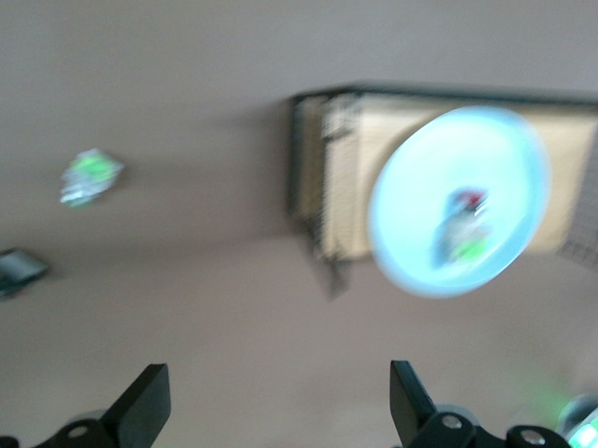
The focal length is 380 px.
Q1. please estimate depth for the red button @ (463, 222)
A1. About 370 mm from the camera.

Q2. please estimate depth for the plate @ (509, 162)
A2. About 364 mm from the camera.

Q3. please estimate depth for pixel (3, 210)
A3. About 462 mm from the camera.

